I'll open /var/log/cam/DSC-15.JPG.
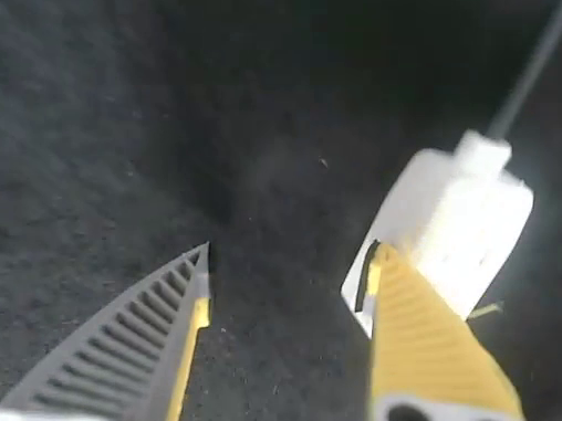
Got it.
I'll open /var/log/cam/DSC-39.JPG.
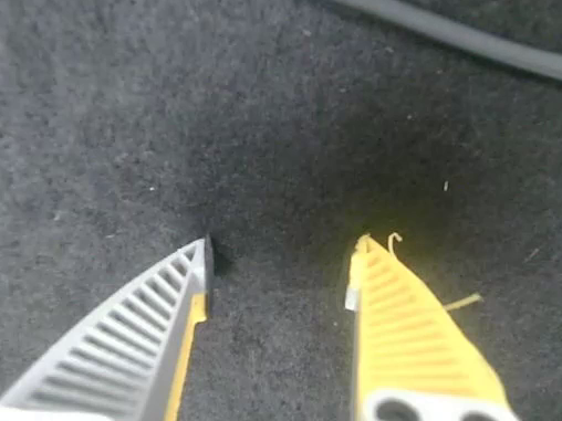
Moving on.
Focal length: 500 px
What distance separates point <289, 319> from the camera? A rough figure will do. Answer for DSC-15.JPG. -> 6 inches
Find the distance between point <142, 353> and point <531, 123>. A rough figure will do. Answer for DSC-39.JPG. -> 4 inches
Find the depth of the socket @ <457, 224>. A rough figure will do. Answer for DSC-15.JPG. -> 5 inches
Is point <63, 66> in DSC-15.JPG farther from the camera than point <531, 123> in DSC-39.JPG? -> No
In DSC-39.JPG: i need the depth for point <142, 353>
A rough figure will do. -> 3 inches
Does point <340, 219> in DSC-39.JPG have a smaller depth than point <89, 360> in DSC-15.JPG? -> No
